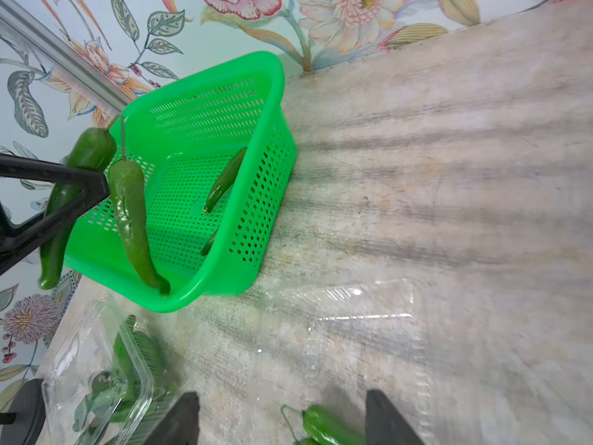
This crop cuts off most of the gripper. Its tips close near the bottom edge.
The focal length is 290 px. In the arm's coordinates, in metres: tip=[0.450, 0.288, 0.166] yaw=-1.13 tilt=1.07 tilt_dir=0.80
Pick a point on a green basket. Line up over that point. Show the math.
Green basket: at (217, 112)
Going straight down, the gripper lands at: (396, 417)
Gap right in the image ~ -0.157 m
Gap up in the image ~ 0.335 m
Image right, in the arm's axes = (cos(yaw), sin(yaw)) = (cos(-1.13), sin(-1.13)) = (0.427, -0.904)
Image up, in the arm's axes = (-sin(yaw), cos(yaw)) = (0.904, 0.427)
Move = gap right * image right + gap up * image up = -0.157 * (0.427, -0.904) + 0.335 * (0.904, 0.427) = (0.236, 0.285) m
Target = tip + move = (0.450, 0.288) + (0.236, 0.285) = (0.686, 0.573) m
Distance to move = sqrt(0.236**2 + 0.285**2) = 0.370 m
Lined up before moving (within 0.02 m)? 0.370 >= 0.02, so no
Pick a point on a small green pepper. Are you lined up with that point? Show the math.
Small green pepper: at (214, 198)
Going straight down, the gripper lands at: (396, 417)
Gap right in the image ~ -0.175 m
Gap up in the image ~ 0.229 m
Image right, in the arm's axes = (cos(yaw), sin(yaw)) = (cos(-1.13), sin(-1.13)) = (0.427, -0.904)
Image up, in the arm's axes = (-sin(yaw), cos(yaw)) = (0.904, 0.427)
Move = gap right * image right + gap up * image up = -0.175 * (0.427, -0.904) + 0.229 * (0.904, 0.427) = (0.132, 0.256) m
Target = tip + move = (0.450, 0.288) + (0.132, 0.256) = (0.582, 0.544) m
Distance to move = sqrt(0.132**2 + 0.256**2) = 0.288 m
Lined up (within 0.02 m)? 0.288 >= 0.02, so no
